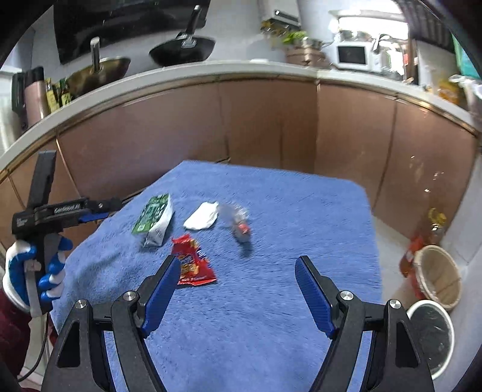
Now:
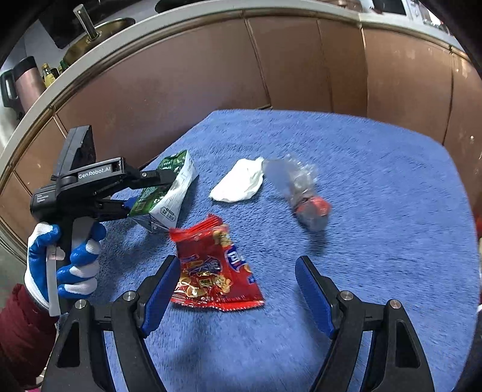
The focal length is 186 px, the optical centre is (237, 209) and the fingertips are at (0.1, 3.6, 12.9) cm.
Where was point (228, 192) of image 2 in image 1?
[195, 223]
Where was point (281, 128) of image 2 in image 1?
[233, 181]
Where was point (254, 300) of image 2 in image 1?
[211, 279]
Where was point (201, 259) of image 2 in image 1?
[184, 254]
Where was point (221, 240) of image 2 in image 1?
[194, 244]
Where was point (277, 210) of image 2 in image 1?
[224, 234]
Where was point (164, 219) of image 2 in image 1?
[156, 237]
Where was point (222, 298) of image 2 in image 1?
[194, 278]
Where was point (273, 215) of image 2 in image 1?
[222, 237]
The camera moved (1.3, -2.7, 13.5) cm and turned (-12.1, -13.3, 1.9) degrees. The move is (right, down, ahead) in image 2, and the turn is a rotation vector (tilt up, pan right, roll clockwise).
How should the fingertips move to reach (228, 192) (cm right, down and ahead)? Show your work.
In image 1: (195, 223)
Lens distortion: too large to triangulate
Depth ≈ 22.0 cm
Right of the camera = (x − centre x) × depth ÷ focal length = (228 − 237) × 22.0 ÷ 186 = -1.1 cm
Down from the camera = (y − centre y) × depth ÷ focal length = (192 − 209) × 22.0 ÷ 186 = -2.0 cm
From the fingertips = (right, down, depth) − fingertips = (-1.1, -2.0, 22.0) − (0.1, 3.6, 12.9) = (-1.2, -5.6, 9.1) cm
Would the fingertips close on that exact spot? no
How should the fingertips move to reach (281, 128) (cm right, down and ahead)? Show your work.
In image 1: (233, 181)
Lens distortion: small
Corrected for the turn = (233, 181) rotated by (12.1, 13.3, -1.9) degrees = (276, 137)
Disparity in y = 137 − 128 = 9 px, too small to triangulate
Depth ≈ 30.1 cm
Right of the camera ≈ 7.8 cm
Down from the camera ≈ -14.3 cm
From the fingertips = (right, down, depth) − fingertips = (7.8, -14.3, 30.1) − (0.1, 3.6, 12.9) = (7.7, -17.9, 17.2) cm
Would the fingertips close on that exact spot? no
